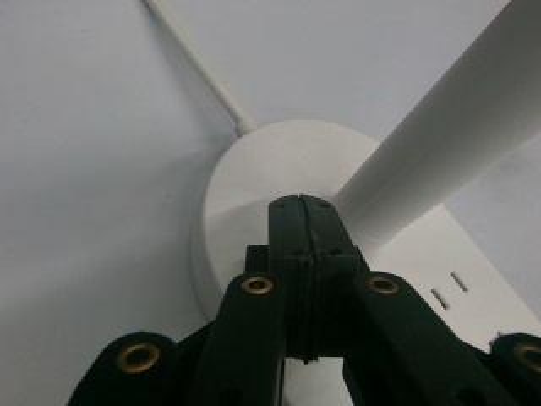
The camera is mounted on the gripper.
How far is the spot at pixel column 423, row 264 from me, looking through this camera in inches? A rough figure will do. 5 inches
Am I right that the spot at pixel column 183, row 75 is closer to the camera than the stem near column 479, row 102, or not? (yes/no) no
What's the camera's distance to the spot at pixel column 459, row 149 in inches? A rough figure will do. 3 inches
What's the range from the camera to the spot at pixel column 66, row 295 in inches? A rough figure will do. 5 inches
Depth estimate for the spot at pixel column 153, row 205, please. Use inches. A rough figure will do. 6 inches
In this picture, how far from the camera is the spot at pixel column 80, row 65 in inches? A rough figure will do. 6 inches
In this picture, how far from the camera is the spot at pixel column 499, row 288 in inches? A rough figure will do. 5 inches
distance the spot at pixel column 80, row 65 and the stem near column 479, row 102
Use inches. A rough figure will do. 6 inches
